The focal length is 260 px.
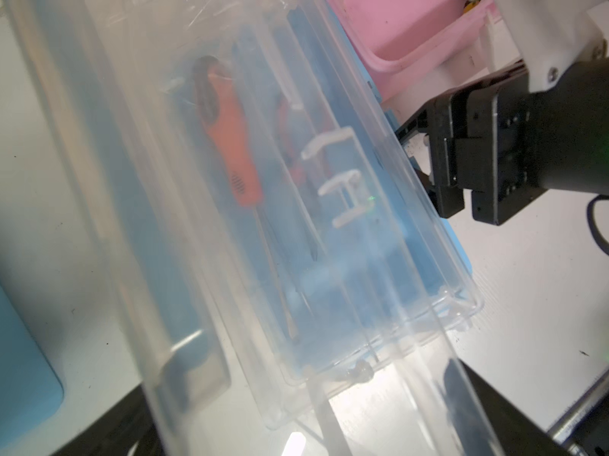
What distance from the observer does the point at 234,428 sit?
22.3cm

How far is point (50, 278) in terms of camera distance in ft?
0.897

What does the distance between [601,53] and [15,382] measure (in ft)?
1.580

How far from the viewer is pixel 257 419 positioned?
22.2 centimetres

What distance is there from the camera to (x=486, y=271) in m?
0.262

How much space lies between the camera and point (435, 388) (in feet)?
0.705

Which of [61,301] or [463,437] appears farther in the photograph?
[61,301]

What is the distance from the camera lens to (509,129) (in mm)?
118

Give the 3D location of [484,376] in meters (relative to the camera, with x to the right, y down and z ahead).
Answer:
(0.183, 0.141, 0.251)

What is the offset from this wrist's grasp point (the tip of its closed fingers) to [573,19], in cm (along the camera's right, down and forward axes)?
(10.5, -12.9, 0.2)

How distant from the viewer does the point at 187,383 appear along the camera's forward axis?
0.210 meters

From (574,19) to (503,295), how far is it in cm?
23.9

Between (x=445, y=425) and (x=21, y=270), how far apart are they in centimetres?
43.4

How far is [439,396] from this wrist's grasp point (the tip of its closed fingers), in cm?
19.8

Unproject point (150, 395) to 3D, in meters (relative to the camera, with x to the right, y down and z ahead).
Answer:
(-0.045, 0.046, 0.078)

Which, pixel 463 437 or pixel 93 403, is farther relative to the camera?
pixel 93 403

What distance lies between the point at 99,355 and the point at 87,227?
0.120m

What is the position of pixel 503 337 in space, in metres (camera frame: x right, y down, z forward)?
(0.206, 0.106, 0.254)

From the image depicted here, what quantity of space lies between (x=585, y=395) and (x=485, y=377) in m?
0.102

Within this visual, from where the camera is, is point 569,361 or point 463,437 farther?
point 569,361

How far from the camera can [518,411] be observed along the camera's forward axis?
0.067m

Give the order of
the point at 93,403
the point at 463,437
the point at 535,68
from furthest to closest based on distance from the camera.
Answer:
the point at 93,403 → the point at 535,68 → the point at 463,437

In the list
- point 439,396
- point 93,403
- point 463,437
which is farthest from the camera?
point 93,403

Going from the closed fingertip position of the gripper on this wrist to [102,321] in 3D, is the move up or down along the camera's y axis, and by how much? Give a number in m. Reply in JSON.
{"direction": "down", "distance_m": 0.039}

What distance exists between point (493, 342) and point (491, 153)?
0.727 ft

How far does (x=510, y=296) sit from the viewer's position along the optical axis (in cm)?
25.8

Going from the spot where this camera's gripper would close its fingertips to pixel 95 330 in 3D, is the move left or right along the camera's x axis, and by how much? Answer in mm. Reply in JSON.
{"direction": "left", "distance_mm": 214}
